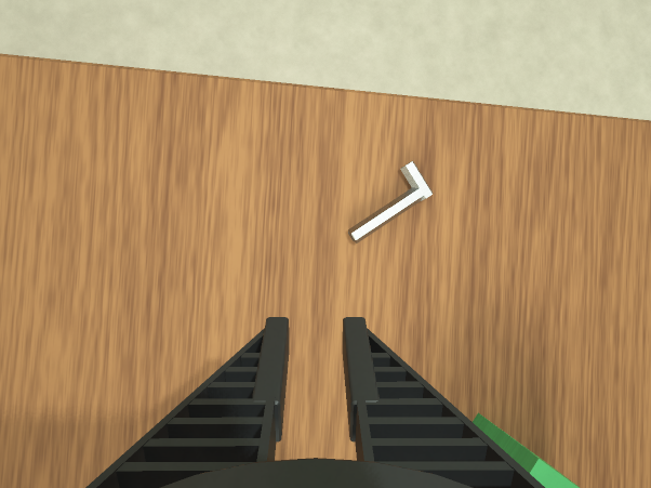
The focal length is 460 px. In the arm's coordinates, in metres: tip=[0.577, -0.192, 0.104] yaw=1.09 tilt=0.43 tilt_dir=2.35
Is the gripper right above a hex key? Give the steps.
Hex key: pixel (394, 206)
Where the gripper would land: (287, 293)
Gap right in the picture ≈ 0.051 m
Gap up in the picture ≈ 0.042 m
Picture right, in the arm's axes = (cos(yaw), sin(yaw)) = (cos(1.09), sin(1.09)) = (0.462, 0.887)
Picture up, in the arm's axes = (-sin(yaw), cos(yaw)) = (-0.887, 0.462)
Move = gap right × picture right + gap up × picture up = 0.051 × (0.462, 0.887) + 0.042 × (-0.887, 0.462) = (-0.014, 0.065) m
Goal = tip + move = (0.577, -0.192) + (-0.014, 0.065) = (0.563, -0.127) m
Distance to move = √((-0.014)² + 0.065²) = 0.066 m
Lined up (within 0.02 m)? 0.066 ≥ 0.02, so no
